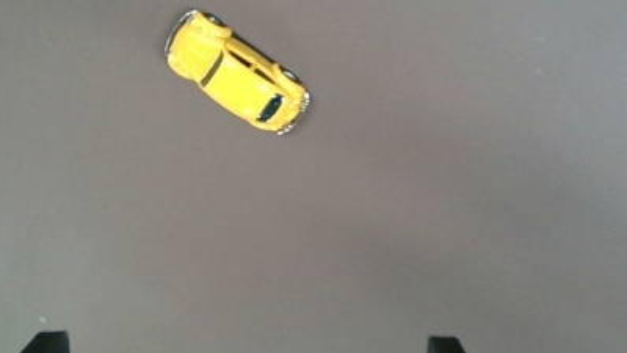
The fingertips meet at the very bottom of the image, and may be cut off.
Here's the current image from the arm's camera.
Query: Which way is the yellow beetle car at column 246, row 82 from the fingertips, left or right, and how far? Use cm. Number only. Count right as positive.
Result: -2.0
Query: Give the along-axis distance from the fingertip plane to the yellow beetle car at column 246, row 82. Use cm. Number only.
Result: 27.1
